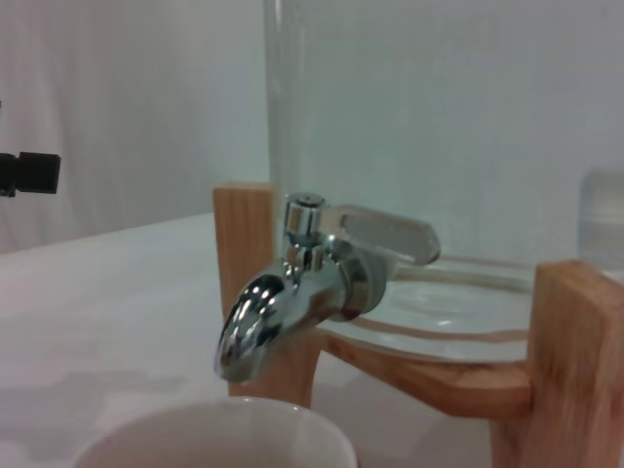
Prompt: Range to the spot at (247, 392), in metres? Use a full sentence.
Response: The spot at (247, 392) has a depth from the camera of 0.33 metres.

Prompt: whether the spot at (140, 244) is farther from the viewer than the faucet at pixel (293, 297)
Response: Yes.

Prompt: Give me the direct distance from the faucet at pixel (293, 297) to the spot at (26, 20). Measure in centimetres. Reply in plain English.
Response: Straight-line distance, the faucet at pixel (293, 297) to the spot at (26, 20): 98 centimetres.

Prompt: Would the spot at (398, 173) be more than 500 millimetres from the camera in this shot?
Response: No.

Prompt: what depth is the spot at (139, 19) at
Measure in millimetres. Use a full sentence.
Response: From the viewpoint of this photo, the spot at (139, 19) is 775 millimetres away.

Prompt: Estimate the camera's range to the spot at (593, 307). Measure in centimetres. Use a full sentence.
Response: The range from the camera to the spot at (593, 307) is 18 centimetres.

